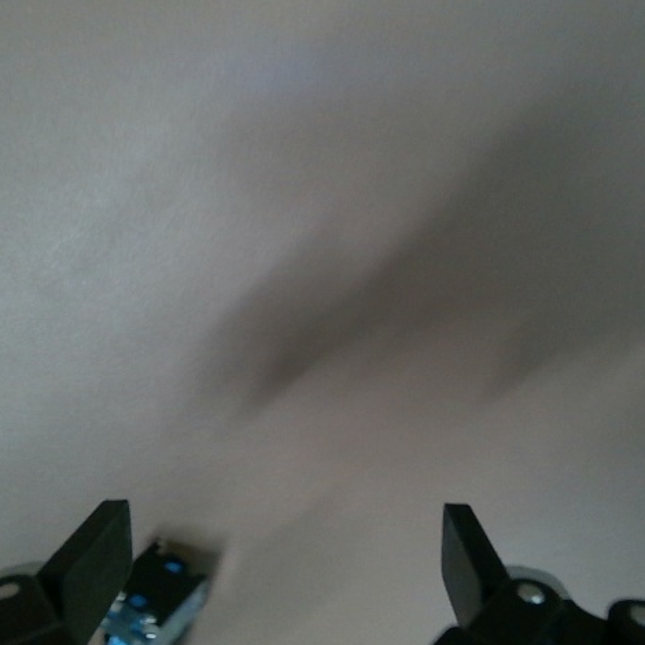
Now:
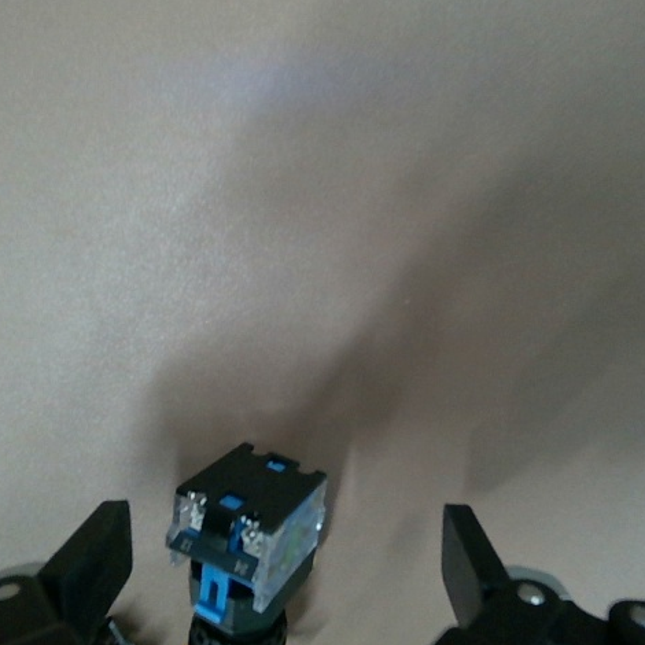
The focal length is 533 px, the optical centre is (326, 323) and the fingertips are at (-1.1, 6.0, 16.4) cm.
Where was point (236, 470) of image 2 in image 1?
[145, 570]
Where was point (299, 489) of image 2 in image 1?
[185, 589]
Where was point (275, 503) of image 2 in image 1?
[167, 602]
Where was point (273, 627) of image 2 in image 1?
out of view
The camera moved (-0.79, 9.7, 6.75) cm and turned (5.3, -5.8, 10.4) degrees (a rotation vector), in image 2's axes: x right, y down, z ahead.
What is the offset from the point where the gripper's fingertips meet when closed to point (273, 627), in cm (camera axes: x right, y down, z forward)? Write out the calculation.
In image 1: out of view, so can't triangulate
Estimated depth ~ 15.0 cm
Right of the camera = (x - centre x) * depth / focal length = (273 - 326) * 15.0 / 533 = -1.5 cm
Down from the camera = (y - centre y) * depth / focal length = (627 - 323) * 15.0 / 533 = 8.6 cm
Offset = (right, down, depth) - fingertips = (-1.5, 8.6, 15.0) - (-1.1, 6.0, 16.4) = (-0.4, 2.6, -1.4) cm
Between the fingers? no
